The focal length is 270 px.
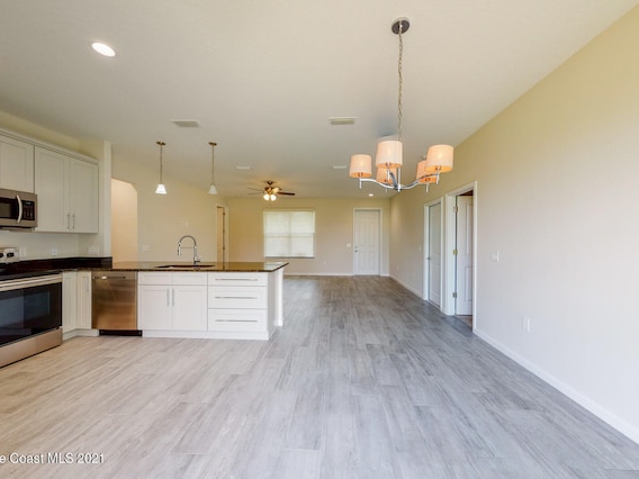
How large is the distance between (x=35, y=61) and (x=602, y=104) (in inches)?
177

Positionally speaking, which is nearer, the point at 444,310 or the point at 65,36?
the point at 65,36

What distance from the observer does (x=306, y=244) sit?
31.1 ft

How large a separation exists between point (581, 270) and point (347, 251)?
24.2 feet

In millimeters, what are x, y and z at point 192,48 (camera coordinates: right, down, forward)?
(-981, -1486, 2168)

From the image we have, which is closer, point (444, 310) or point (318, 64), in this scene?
point (318, 64)

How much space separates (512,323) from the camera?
294cm

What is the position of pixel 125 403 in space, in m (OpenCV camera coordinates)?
(-1.53, 1.29, 2.21)

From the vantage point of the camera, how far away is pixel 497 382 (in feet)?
8.07

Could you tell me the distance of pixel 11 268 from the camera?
10.5ft

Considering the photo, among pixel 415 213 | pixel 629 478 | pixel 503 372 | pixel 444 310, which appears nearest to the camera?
pixel 629 478

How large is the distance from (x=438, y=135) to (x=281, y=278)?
10.1ft

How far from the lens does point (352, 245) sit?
9.39 metres

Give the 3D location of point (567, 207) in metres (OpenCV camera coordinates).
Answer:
(2.07, -0.27, 2.23)

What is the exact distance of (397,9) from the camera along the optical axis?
1.73 meters

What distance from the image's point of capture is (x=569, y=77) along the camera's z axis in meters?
2.20

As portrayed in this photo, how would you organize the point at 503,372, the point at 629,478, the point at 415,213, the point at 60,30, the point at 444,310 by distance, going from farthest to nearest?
the point at 415,213
the point at 444,310
the point at 503,372
the point at 60,30
the point at 629,478

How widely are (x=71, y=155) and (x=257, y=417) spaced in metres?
4.13

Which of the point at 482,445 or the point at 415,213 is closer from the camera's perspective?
the point at 482,445

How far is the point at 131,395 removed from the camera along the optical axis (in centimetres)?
232

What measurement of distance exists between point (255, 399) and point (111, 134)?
4035mm

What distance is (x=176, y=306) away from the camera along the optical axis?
3.65 metres

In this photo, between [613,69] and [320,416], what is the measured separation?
10.6ft
